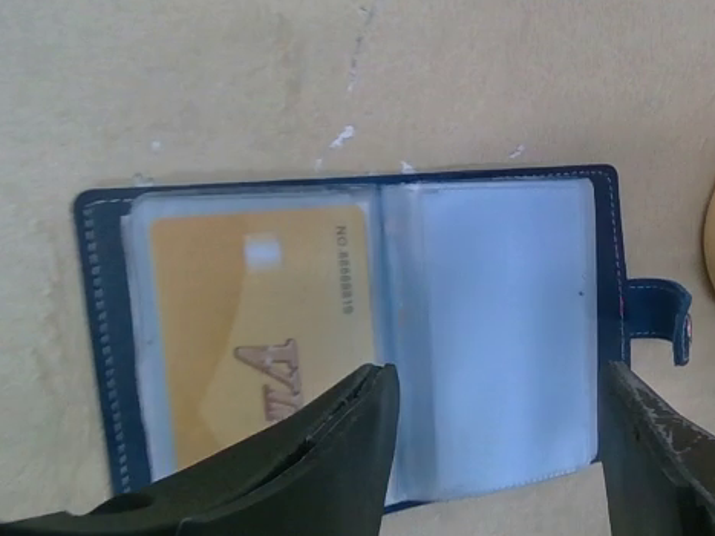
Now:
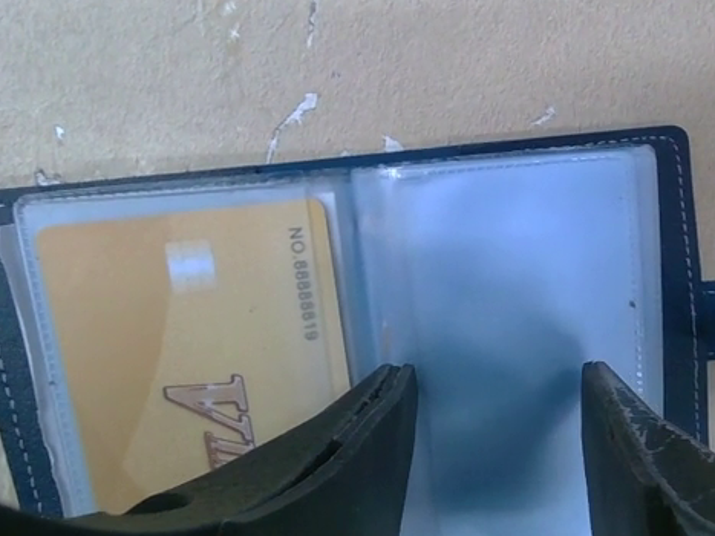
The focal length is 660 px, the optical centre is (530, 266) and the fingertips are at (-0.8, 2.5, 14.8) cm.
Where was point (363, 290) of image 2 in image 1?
[387, 277]
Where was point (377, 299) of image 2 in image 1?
[396, 284]
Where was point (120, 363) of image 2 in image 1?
[203, 328]
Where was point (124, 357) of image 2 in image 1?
[207, 323]
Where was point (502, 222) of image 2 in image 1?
[488, 231]
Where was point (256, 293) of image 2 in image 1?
[309, 276]
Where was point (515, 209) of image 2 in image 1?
[496, 221]
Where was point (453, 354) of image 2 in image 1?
[452, 328]
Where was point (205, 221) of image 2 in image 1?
[275, 219]
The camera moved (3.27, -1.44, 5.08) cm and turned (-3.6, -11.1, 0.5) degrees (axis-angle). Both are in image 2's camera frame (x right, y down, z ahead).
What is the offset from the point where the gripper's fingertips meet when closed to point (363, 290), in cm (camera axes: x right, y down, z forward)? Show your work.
Match in image 1: (387, 277)
Lens distortion: small
Corrected for the turn = (387, 277) rotated by (3.6, 11.1, -0.5) degrees = (517, 236)
Parallax in x = 517 - 363 = 154 px
Pixels from centre = 517 - 530 = -13 px
Depth = (focal length * move right - pixels from centre * move ahead) / parallax = (660 * 3.27 - (-13) * 5.08) / 154 = (2158.2 - (-66.04)) / 154 = 2224.24 / 154 = 14.4 cm
Right of the camera = (x - centre x) * depth / focal length = (363 - 530) * 14.4 / 660 = -3.6 cm
Down from the camera = (y - centre y) * depth / focal length = (290 - 266) * 14.4 / 660 = 0.5 cm
From the fingertips = (right, down, depth) - fingertips = (-3.6, 0.5, 14.4) - (-0.8, 2.5, 14.8) = (-2.8, -2.0, -0.4) cm
Between the fingers? maybe
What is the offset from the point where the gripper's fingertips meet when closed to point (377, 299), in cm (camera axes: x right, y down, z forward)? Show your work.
Match in image 1: (396, 284)
Lens distortion: small
Corrected for the turn = (396, 284) rotated by (3.6, 11.1, -0.5) degrees = (526, 243)
Parallax in x = 526 - 377 = 149 px
Pixels from centre = 526 - 530 = -4 px
Depth = (focal length * move right - pixels from centre * move ahead) / parallax = (660 * 3.27 - (-4) * 5.08) / 149 = (2158.2 - (-20.32)) / 149 = 2178.52 / 149 = 14.6 cm
Right of the camera = (x - centre x) * depth / focal length = (377 - 530) * 14.6 / 660 = -3.4 cm
Down from the camera = (y - centre y) * depth / focal length = (299 - 266) * 14.6 / 660 = 0.7 cm
From the fingertips = (right, down, depth) - fingertips = (-3.4, 0.7, 14.6) - (-0.8, 2.5, 14.8) = (-2.6, -1.8, -0.2) cm
Between the fingers? maybe
